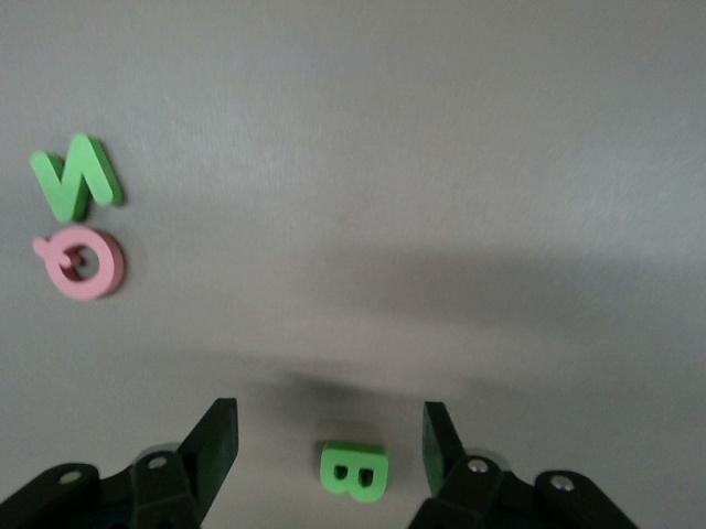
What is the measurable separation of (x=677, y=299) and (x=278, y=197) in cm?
18.2

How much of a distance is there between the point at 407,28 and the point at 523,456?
199 mm

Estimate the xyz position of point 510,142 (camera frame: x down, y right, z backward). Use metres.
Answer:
(-0.054, 0.066, -0.182)

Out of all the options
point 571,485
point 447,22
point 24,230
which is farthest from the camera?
point 24,230

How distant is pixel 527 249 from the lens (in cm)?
18.7

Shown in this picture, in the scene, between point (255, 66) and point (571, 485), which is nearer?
point (571, 485)

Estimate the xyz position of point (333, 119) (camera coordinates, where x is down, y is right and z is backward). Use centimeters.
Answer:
(-6.5, -1.0, -18.4)

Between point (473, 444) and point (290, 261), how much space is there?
4.77 inches

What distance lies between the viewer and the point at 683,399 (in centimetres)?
19.3

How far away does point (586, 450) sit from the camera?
198 millimetres

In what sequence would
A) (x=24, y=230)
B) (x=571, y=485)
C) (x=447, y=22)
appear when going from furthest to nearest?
1. (x=24, y=230)
2. (x=447, y=22)
3. (x=571, y=485)

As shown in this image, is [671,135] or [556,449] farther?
[556,449]

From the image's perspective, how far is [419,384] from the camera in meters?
0.20

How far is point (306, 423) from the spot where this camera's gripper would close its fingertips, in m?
0.04

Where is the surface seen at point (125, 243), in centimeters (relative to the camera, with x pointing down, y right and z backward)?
(-1.2, -10.6, -19.5)

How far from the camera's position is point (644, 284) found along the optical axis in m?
0.19

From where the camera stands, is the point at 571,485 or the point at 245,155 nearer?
the point at 571,485

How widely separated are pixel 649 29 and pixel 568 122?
4.7 cm

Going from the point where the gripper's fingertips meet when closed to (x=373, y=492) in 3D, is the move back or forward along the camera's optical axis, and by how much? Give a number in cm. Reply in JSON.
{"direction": "forward", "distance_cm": 3.3}

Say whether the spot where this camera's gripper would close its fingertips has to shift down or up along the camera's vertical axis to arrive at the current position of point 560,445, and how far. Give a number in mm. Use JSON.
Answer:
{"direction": "down", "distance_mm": 21}

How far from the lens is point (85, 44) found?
185mm

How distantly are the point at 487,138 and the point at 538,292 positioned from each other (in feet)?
0.23

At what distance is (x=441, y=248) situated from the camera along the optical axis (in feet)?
0.62

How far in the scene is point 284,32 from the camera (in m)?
0.18

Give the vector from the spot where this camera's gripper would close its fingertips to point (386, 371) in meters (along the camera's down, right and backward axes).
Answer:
(-0.015, 0.024, -0.033)

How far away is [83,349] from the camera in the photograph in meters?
0.20

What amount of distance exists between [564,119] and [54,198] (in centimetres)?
22.4
